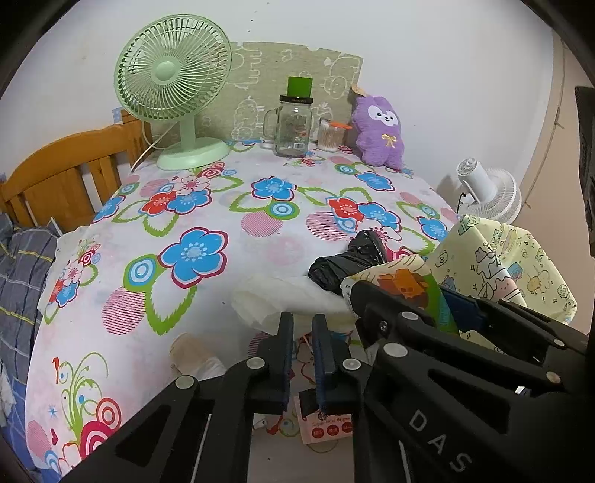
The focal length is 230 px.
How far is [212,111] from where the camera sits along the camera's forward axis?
47.1 centimetres

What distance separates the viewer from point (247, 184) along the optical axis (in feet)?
1.192

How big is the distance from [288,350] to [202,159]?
1.473 ft

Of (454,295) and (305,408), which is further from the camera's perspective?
(305,408)

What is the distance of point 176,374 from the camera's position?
0.148m

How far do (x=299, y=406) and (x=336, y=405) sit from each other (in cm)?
10.1

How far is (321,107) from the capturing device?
1.697ft

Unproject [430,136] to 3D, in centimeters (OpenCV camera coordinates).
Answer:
(44.5, -42.1, 60.6)

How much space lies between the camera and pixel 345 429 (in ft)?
0.420

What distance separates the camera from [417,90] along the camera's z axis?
48.7cm

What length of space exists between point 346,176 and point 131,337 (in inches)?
17.37

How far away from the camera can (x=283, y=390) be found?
2.69 inches

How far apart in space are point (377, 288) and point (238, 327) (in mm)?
130

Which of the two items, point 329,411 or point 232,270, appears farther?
point 232,270

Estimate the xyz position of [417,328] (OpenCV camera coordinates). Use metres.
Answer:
(0.039, 0.023, 0.067)

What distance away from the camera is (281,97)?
38.7cm

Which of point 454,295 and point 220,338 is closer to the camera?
point 454,295
